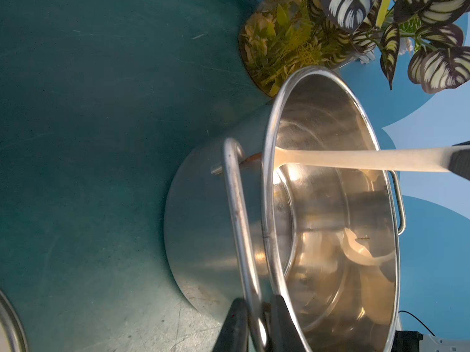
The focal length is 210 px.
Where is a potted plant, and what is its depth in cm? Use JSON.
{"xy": [350, 15], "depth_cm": 19.9}
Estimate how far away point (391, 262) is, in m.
0.268
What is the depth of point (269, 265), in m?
0.101
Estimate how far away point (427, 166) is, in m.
0.156
